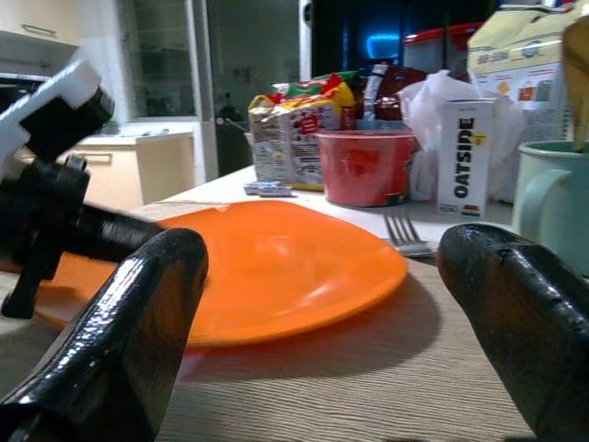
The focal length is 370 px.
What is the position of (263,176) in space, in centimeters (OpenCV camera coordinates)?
(-4.7, -6.1, 56.6)

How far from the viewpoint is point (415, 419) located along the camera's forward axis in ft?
0.428

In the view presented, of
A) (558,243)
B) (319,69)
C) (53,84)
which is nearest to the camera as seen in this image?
(53,84)

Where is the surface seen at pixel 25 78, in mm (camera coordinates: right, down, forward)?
(-134, -68, 183)

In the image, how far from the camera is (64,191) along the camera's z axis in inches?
7.44

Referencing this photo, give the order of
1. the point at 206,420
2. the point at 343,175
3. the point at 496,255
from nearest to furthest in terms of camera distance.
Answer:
1. the point at 496,255
2. the point at 206,420
3. the point at 343,175

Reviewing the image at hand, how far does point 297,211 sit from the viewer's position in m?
0.321

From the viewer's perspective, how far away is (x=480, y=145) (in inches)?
13.83

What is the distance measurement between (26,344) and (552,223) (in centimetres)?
30.1

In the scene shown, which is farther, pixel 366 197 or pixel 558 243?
pixel 366 197

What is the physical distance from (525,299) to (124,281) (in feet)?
0.244

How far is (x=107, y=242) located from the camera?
204 millimetres

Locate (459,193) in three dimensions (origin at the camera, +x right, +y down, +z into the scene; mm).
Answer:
(170, -23, 378)

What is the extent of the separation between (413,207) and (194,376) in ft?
1.087

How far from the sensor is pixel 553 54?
0.350m

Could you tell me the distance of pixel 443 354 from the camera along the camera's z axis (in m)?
0.166

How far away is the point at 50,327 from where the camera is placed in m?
0.181

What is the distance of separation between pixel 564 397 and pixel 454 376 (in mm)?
100

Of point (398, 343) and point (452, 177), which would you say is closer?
point (398, 343)

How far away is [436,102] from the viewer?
0.367 metres

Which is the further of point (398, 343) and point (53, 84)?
point (398, 343)

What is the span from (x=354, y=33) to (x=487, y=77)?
268 mm

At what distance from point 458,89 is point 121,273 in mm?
378
